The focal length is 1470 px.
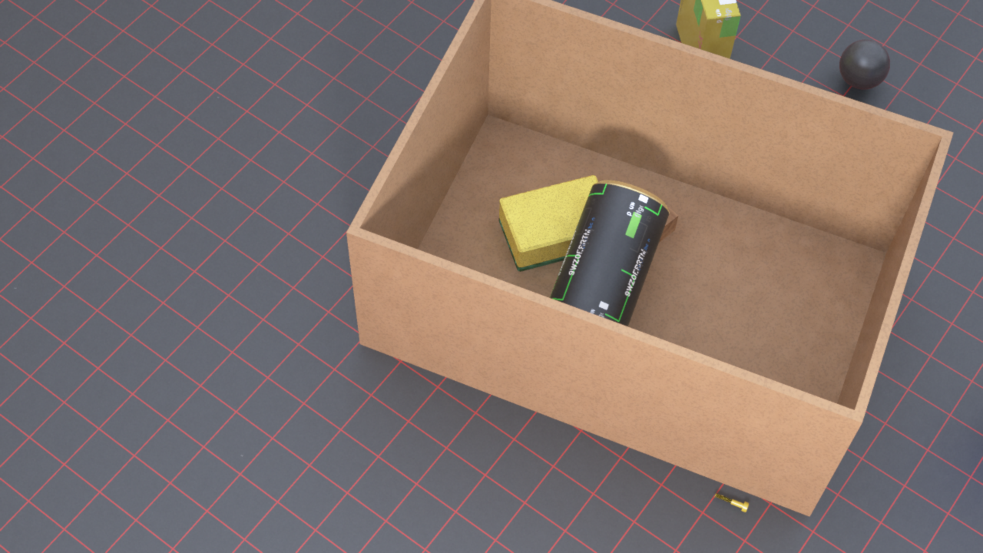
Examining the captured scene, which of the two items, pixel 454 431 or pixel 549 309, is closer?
pixel 549 309

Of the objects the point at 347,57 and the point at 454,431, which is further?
the point at 347,57

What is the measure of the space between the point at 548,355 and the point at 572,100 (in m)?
0.266

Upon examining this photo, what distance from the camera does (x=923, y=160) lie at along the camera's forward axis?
3.725 ft

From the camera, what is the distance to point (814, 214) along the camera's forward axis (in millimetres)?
1245

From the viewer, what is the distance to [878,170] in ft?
3.825

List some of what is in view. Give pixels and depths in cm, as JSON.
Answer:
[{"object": "can", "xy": [611, 250], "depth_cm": 114.6}, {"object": "box", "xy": [709, 24], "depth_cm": 127.3}]

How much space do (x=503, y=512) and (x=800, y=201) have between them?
36.7 cm

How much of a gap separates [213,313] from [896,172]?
561 millimetres

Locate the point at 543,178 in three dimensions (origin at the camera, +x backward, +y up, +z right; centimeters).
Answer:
(-128.1, 8.5, 4.5)

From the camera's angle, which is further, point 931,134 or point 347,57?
point 347,57

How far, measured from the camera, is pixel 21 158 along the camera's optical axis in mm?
1284

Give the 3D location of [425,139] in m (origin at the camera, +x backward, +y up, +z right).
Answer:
(-1.142, 0.106, -0.051)

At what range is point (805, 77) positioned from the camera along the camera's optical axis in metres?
1.347

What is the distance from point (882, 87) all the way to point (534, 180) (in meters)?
0.338

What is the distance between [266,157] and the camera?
129.0 centimetres

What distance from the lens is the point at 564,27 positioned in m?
1.175

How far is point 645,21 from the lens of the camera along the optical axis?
137.7 centimetres
